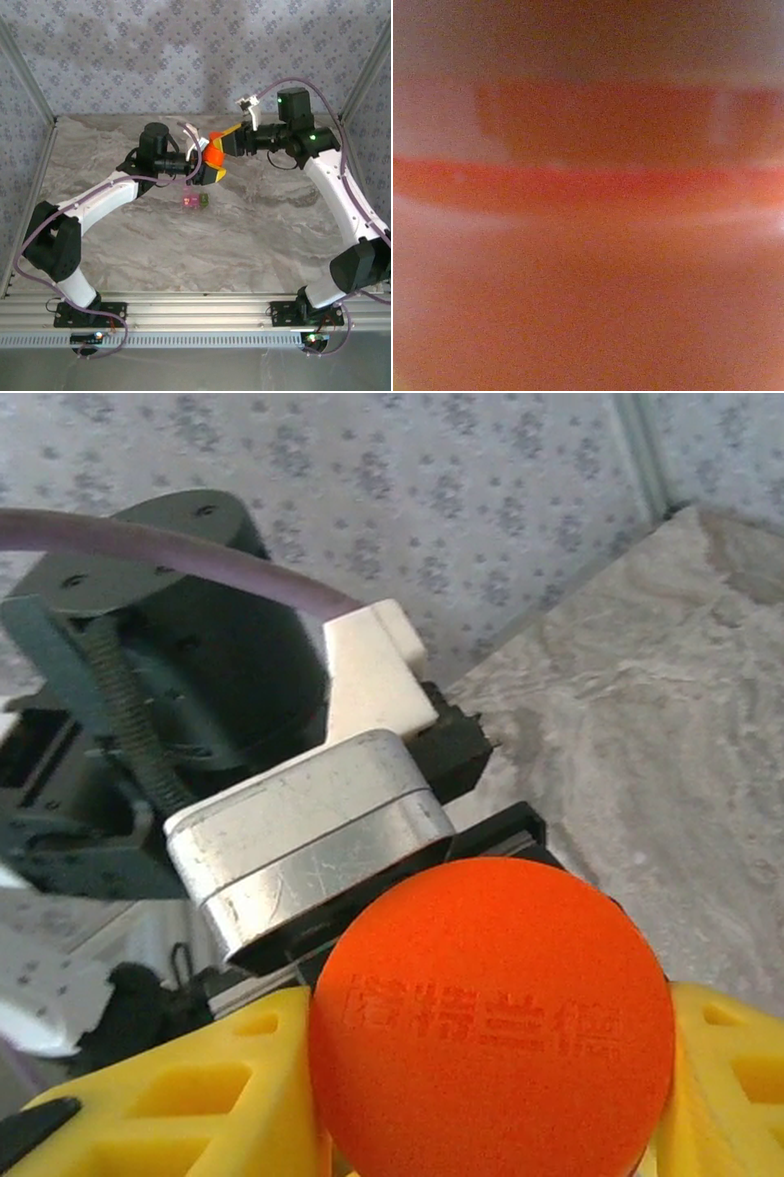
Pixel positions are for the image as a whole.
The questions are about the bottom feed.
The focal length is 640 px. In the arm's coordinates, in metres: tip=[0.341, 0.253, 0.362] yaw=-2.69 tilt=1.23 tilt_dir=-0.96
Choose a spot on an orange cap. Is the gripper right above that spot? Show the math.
Orange cap: at (489, 1006)
Where the gripper would land: (489, 1026)
Error right in the picture ≈ 0.006 m
Error up in the picture ≈ -0.004 m
Picture right, in the arm's axes = (cos(yaw), sin(yaw)) = (cos(-2.69), sin(-2.69)) = (-0.900, -0.436)
Picture up, in the arm's axes = (-sin(yaw), cos(yaw)) = (0.436, -0.900)
Move = error right × picture right + error up × picture up = 0.006 × (-0.900, -0.436) + (-0.004) × (0.436, -0.900) = (-0.007, 0.001) m
New position = tip + move = (0.341, 0.253) + (-0.007, 0.001) = (0.334, 0.254) m
Distance to move = √((-0.007)² + 0.001²) = 0.007 m
Lined up (within 0.02 m)? 0.007 < 0.02, so yes
